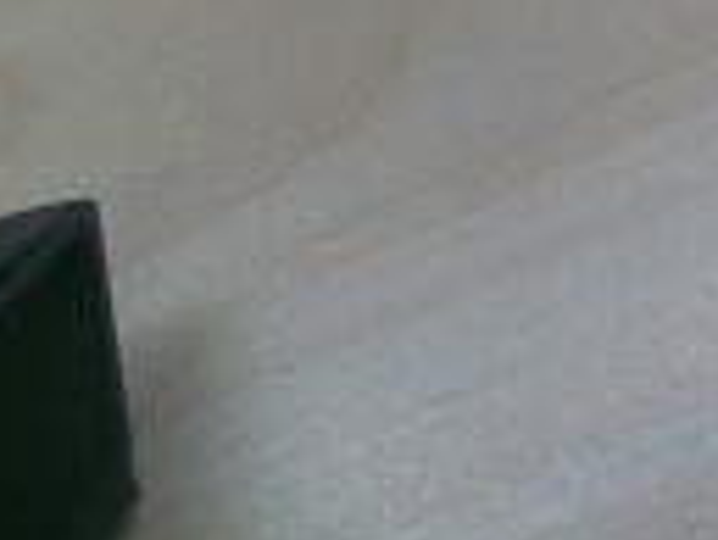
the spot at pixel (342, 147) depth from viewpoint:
11.0 cm
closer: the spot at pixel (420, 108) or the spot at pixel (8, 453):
the spot at pixel (8, 453)
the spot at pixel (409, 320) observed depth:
10.3 cm
